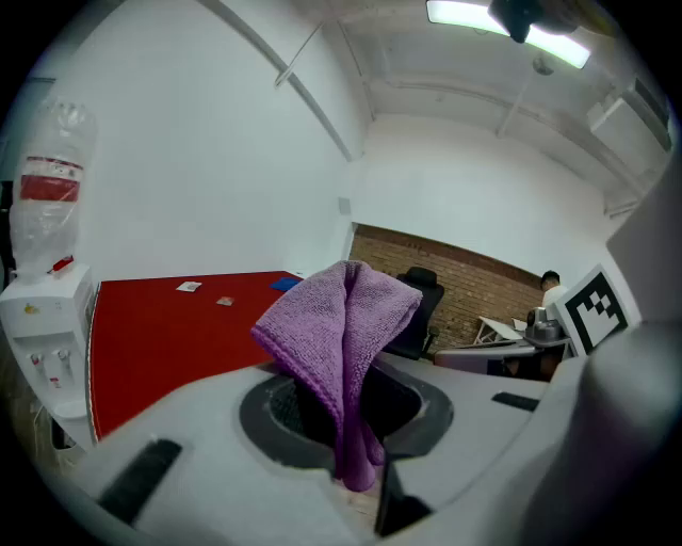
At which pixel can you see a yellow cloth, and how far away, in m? Not in the image
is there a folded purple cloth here Yep
